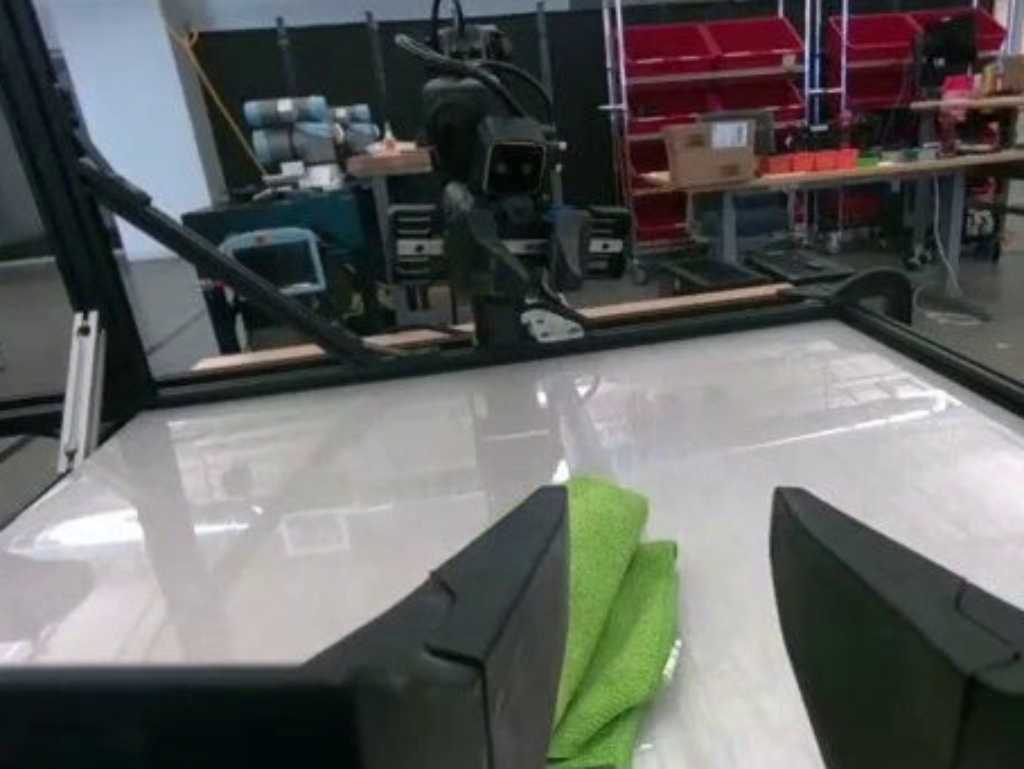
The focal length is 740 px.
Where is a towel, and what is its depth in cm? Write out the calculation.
Pixel: (594, 736)
Opposite edges: (597, 649), (662, 674)
Size in pixels = sqrt((662 - 597)^2 + (674 - 649)^2) = 70 px
Physical size ≈ 3.1 cm
Distance from the camera = focal length * physical size / size in pixels = 740 * 3.1 / 70 = 32.8 cm
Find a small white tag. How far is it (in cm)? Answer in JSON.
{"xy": [729, 134], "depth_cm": 267.4}
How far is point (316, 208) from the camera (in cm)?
235.8
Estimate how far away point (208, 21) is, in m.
3.431
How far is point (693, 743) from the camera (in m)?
0.291
